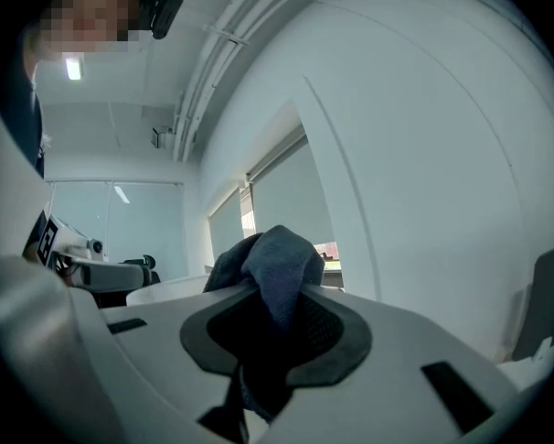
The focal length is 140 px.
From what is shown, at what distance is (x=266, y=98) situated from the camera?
25.87 inches

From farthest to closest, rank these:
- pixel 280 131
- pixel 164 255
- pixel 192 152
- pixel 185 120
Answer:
pixel 192 152 → pixel 164 255 → pixel 185 120 → pixel 280 131

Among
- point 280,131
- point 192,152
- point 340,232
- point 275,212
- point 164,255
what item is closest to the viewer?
point 340,232

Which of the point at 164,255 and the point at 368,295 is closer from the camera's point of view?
the point at 368,295

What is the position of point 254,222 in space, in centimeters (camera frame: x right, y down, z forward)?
(-18.4, 0.8, 112.8)

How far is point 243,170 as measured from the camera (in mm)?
1073

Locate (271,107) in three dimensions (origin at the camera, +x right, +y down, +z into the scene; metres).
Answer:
(-0.033, -0.618, 0.617)

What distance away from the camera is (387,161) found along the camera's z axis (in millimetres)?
285

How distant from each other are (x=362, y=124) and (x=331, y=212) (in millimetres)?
292

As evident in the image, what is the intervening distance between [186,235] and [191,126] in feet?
5.180

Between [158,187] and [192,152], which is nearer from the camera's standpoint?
[158,187]

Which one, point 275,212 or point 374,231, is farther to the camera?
point 275,212

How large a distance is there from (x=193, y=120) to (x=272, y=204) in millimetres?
1617

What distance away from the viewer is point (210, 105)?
4.865ft

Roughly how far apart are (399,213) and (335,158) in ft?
0.826

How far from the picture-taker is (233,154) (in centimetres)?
99.6

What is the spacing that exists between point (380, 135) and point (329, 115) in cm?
20.2

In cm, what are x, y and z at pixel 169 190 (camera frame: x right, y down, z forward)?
(-176.7, -49.5, 192.9)

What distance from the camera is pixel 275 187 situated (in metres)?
0.909

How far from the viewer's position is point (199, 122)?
4.628 feet

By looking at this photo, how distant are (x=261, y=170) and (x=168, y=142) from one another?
2165 mm

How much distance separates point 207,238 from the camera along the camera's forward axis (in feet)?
6.956

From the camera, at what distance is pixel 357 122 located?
1.072 feet
